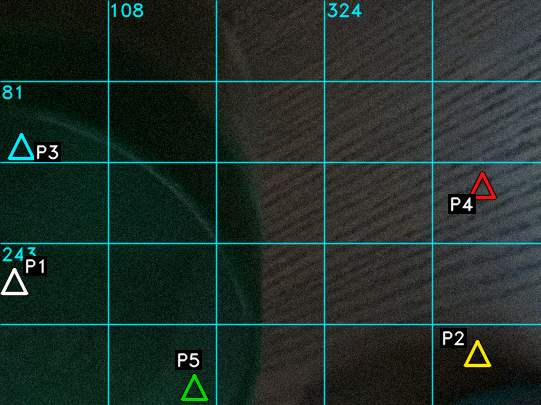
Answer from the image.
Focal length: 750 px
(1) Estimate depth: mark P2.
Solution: about 209mm
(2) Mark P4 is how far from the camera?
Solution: about 184mm
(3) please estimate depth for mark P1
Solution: about 86mm
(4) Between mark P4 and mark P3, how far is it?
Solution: about 131mm
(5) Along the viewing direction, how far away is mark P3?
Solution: about 78mm
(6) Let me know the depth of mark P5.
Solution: about 96mm
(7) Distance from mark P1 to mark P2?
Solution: about 151mm
